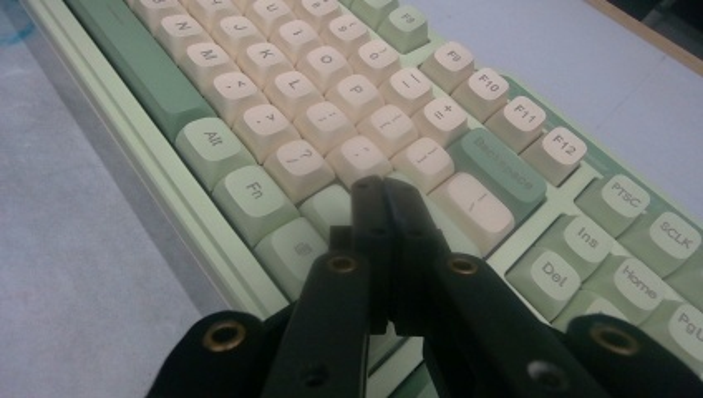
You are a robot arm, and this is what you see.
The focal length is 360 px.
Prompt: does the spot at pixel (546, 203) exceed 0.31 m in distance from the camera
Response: no

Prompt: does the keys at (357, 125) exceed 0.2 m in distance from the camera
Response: no

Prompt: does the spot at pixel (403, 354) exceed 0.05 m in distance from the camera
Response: yes

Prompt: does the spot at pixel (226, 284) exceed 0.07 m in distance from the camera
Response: yes

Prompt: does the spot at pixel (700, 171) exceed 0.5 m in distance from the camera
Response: no

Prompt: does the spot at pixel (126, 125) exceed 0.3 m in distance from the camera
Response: no

